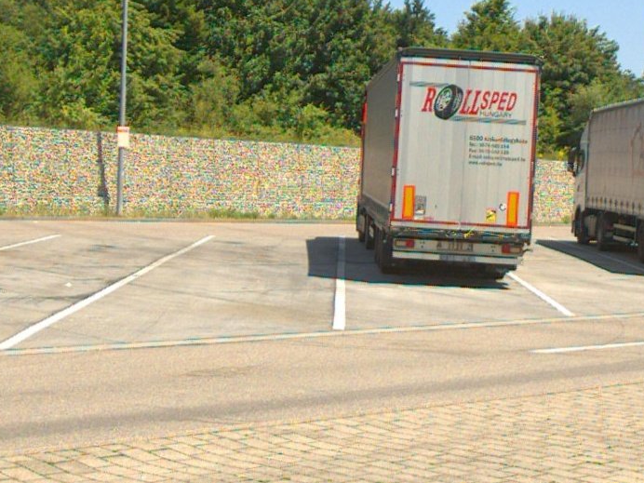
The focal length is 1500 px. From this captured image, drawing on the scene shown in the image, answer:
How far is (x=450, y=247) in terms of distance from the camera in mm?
26910

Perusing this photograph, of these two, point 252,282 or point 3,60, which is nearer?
point 252,282

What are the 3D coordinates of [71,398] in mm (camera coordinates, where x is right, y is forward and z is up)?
(-1907, 11544, -1141)

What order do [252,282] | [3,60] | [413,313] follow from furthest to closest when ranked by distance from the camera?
[3,60] > [252,282] > [413,313]

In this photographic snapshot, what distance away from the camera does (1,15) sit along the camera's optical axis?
52.2 m

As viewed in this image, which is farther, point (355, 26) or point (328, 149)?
point (355, 26)

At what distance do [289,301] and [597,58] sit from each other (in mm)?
51016

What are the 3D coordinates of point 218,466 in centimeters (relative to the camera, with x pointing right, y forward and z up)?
(-55, 802, -114)

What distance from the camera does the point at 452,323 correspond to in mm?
20231

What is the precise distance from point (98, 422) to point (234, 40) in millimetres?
46858

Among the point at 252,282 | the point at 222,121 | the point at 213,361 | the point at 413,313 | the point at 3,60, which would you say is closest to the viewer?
the point at 213,361

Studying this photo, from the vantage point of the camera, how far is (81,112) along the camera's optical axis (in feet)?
165

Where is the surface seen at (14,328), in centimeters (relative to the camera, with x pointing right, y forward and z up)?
(-355, 1748, -95)

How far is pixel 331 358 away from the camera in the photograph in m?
15.1

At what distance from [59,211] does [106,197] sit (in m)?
2.11

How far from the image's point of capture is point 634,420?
10.1m

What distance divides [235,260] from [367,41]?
31012mm

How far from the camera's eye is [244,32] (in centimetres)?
5678

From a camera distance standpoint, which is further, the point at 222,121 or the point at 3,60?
the point at 222,121

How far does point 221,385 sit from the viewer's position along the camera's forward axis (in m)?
12.5

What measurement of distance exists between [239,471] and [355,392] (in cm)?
435

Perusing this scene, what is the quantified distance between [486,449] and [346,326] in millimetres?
10676

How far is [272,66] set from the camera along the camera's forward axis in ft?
189
